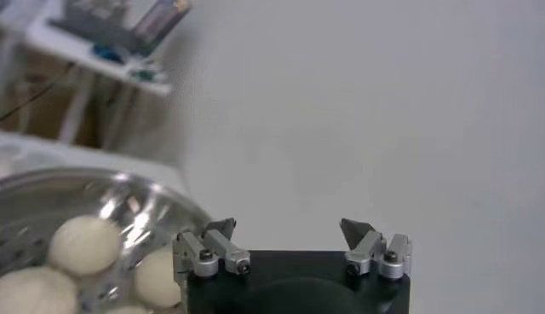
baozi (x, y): [84, 246]
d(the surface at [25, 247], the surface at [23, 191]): 7 centimeters
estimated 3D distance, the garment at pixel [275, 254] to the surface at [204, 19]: Garment not visible
